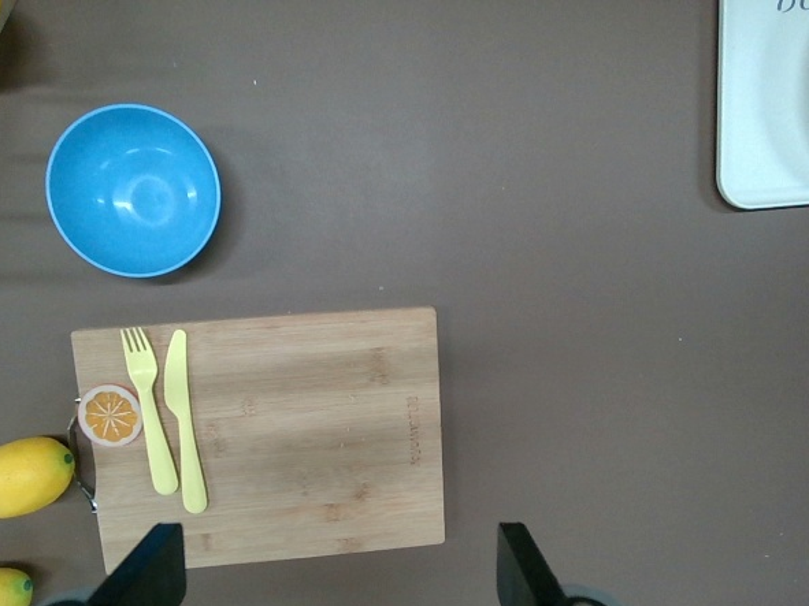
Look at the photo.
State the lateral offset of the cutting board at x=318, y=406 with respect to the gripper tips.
My estimate is 44 millimeters left.
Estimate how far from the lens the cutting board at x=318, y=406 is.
Close to 496 millimeters.
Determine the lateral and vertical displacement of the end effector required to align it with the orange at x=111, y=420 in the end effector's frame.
Move the gripper 229 millimeters left and 43 millimeters down.
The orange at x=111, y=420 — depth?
Around 477 millimeters.
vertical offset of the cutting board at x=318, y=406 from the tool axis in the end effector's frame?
The gripper should go 35 millimeters down.
